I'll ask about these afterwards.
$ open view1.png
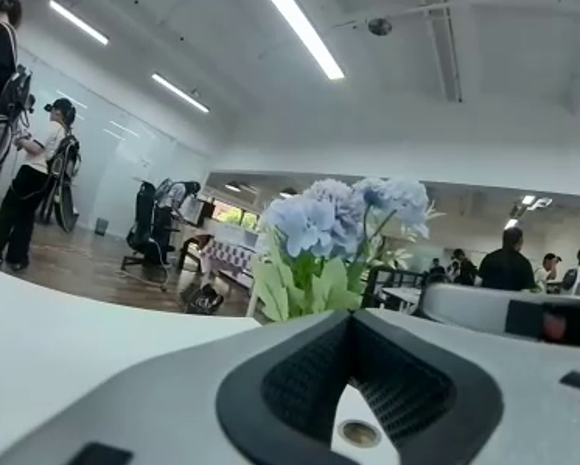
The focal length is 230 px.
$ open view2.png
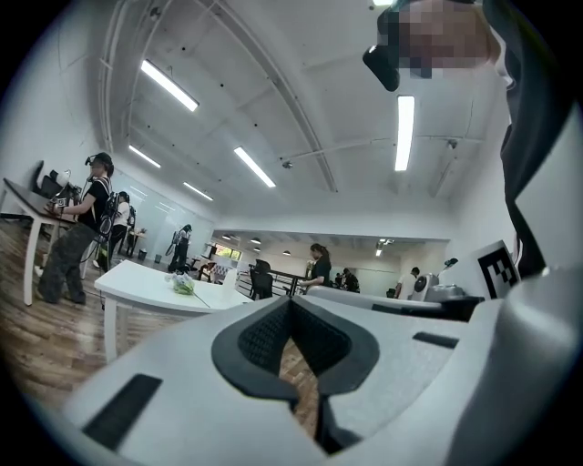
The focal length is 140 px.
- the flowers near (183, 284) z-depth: 2.0 feet.
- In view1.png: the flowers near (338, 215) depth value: 0.6 feet.
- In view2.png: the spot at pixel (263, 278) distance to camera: 6.6 feet.
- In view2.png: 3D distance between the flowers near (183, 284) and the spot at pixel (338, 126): 9.9 feet.
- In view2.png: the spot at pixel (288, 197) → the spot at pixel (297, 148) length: 6.0 feet.
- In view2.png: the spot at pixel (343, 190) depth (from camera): 12.0 feet.
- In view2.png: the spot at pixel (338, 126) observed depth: 6.7 feet.
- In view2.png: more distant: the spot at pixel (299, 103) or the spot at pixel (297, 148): The spot at pixel (297, 148).
